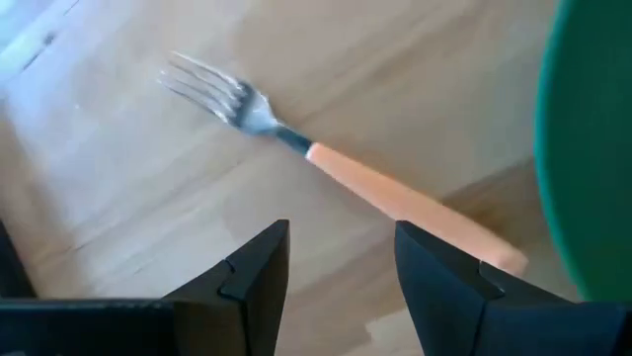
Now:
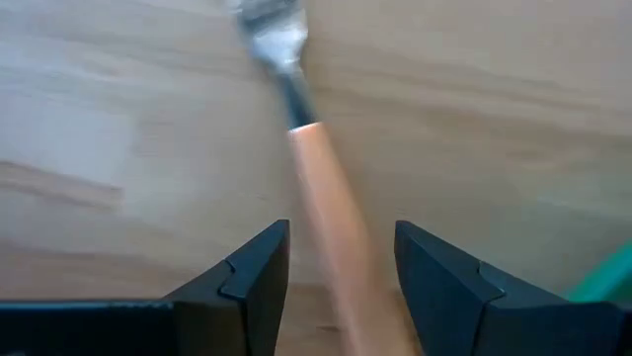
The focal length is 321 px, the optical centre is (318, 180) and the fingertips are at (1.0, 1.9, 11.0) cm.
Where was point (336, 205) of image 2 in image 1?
[368, 179]
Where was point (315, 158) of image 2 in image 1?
[333, 162]
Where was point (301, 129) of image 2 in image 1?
[311, 152]
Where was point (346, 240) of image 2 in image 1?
[396, 196]
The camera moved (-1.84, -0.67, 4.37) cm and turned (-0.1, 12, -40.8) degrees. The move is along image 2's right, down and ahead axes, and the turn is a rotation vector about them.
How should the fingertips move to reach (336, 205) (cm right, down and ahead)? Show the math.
Match in image 1: (368, 179)
Lens distortion: small
Corrected for the turn = (368, 179) rotated by (0.1, -12, 40.8) degrees = (295, 188)
Shift in x = 295 - 336 = -41 px
Pixels from centre = 295 - 318 = -23 px
Depth = (focal length * move right - pixels from centre * move ahead) / shift = (321 * (-1.84) - (-23) * 4.37) / (-41) = (-590.64 - (-100.51)) / (-41) = -490.13 / (-41) = 12.0 cm
Right of the camera = (x - centre x) * depth / focal length = (336 - 318) * 12.0 / 321 = 0.7 cm
Down from the camera = (y - centre y) * depth / focal length = (205 - 180) * 12.0 / 321 = 0.9 cm
Offset = (right, down, depth) - fingertips = (0.7, 0.9, 12.0) - (1.0, 1.9, 11.0) = (-0.3, -1.0, 1.0) cm
Between the fingers? maybe
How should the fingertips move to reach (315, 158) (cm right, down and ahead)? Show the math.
Match in image 1: (333, 162)
Lens distortion: small
Corrected for the turn = (333, 162) rotated by (0.1, -12, 40.8) degrees = (279, 152)
Shift in x = 279 - 315 = -36 px
Pixels from centre = 279 - 318 = -39 px
Depth = (focal length * move right - pixels from centre * move ahead) / shift = (321 * (-1.84) - (-39) * 4.37) / (-36) = (-590.64 - (-170.43)) / (-36) = -420.21 / (-36) = 11.7 cm
Right of the camera = (x - centre x) * depth / focal length = (315 - 318) * 11.7 / 321 = -0.1 cm
Down from the camera = (y - centre y) * depth / focal length = (158 - 180) * 11.7 / 321 = -0.8 cm
Offset = (right, down, depth) - fingertips = (-0.1, -0.8, 11.7) - (1.0, 1.9, 11.0) = (-1.1, -2.7, 0.7) cm
Between the fingers? no
